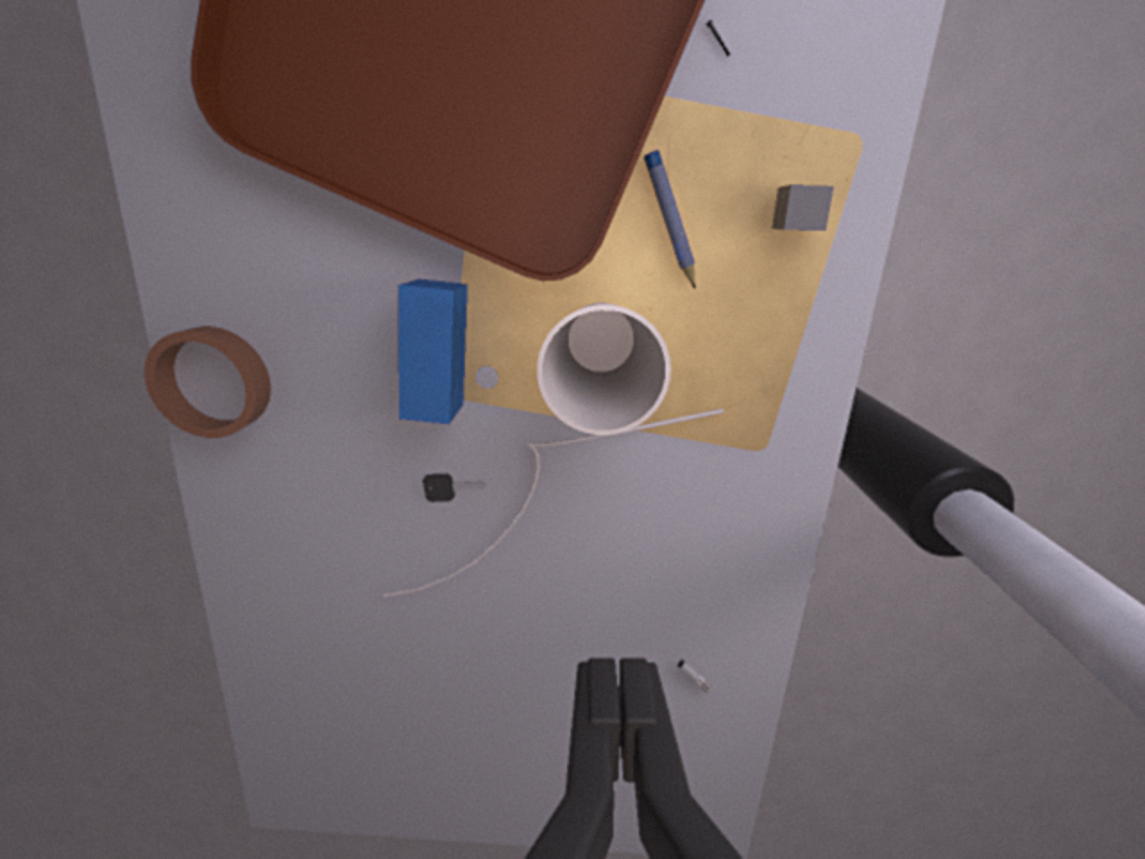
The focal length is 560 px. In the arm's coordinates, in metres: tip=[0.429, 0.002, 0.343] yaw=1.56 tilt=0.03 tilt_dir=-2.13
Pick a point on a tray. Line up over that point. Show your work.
Tray: pixel (449, 110)
Where the gripper would land: (598, 346)
Gap right in the image ≈ -0.109 m
Gap up in the image ≈ 0.175 m
Image right, in the arm's axes = (cos(yaw), sin(yaw)) = (cos(1.56), sin(1.56)) = (0.011, 1.000)
Image up, in the arm's axes = (-sin(yaw), cos(yaw)) = (-1.000, 0.011)
Move = gap right · image right + gap up · image up = -0.109 · (0.011, 1.000) + 0.175 · (-1.000, 0.011) = (-0.176, -0.107) m
New position = tip + move = (0.429, 0.002) + (-0.176, -0.107) = (0.253, -0.105) m
Length of the move = √((-0.176)² + (-0.107)²) = 0.206 m
Lined up before moving (within 0.02 m)? 0.206 ≥ 0.02, so no
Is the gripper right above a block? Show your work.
Block: pixel (432, 349)
Where the gripper would land: (598, 346)
Gap right in the image ≈ -0.125 m
Gap up in the image ≈ 0.008 m
Image right, in the arm's axes = (cos(yaw), sin(yaw)) = (cos(1.56), sin(1.56)) = (0.011, 1.000)
Image up, in the arm's axes = (-sin(yaw), cos(yaw)) = (-1.000, 0.011)
Move = gap right · image right + gap up · image up = -0.125 · (0.011, 1.000) + 0.008 · (-1.000, 0.011) = (-0.009, -0.125) m
New position = tip + move = (0.429, 0.002) + (-0.009, -0.125) = (0.420, -0.123) m
Length of the move = √((-0.009)² + (-0.125)²) = 0.125 m
Lined up (within 0.02 m)? 0.125 ≥ 0.02, so no
